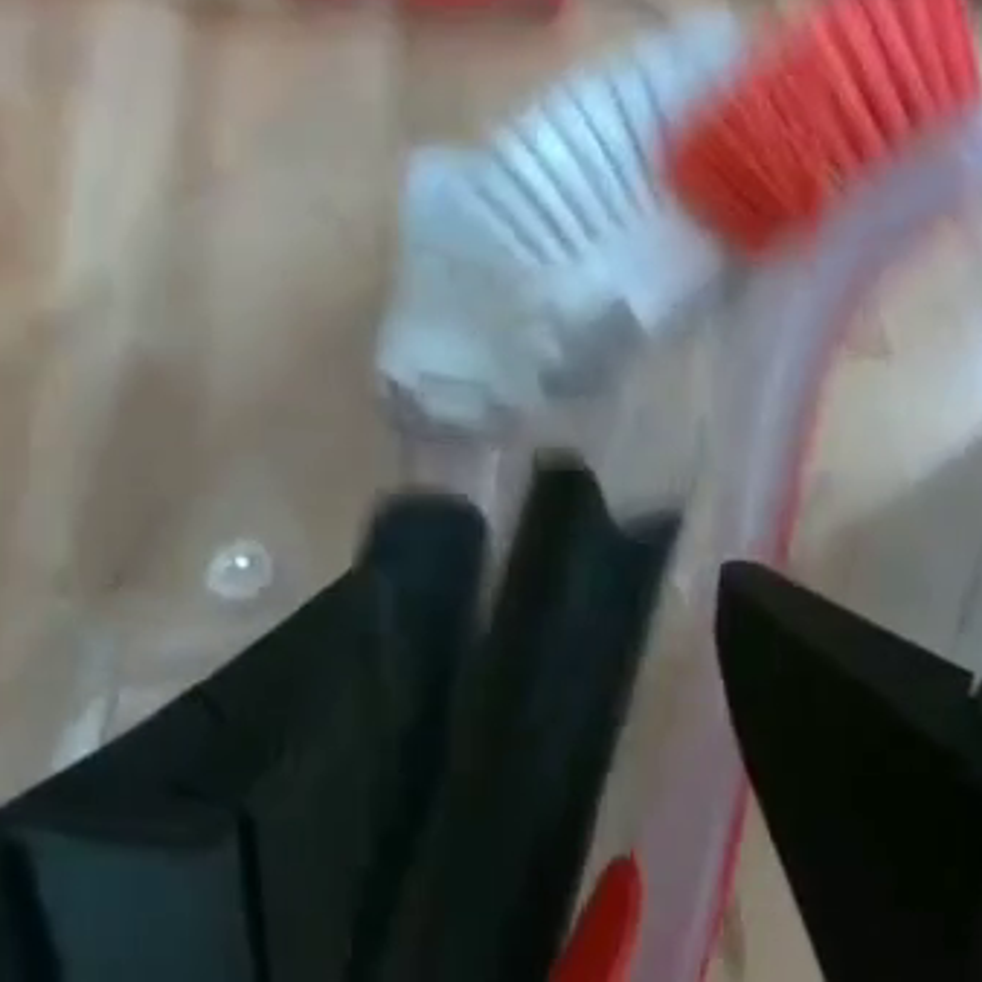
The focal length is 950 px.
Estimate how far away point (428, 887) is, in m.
0.155
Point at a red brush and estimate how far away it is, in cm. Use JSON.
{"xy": [861, 79], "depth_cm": 16.3}
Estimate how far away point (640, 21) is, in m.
0.362
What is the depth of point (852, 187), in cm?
16.6
